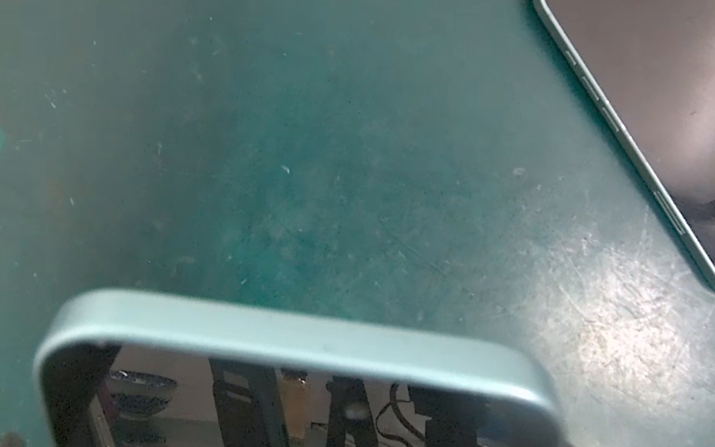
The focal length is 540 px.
The 3D distance between the spot at pixel x=28, y=99 and the phone at x=295, y=353 comes to 21 centimeters.
distance from the spot at pixel x=626, y=37 to the spot at pixel x=375, y=267 is roughly 14 centimeters
Looking through the camera, the phone at x=295, y=353 is about 7 centimeters away.
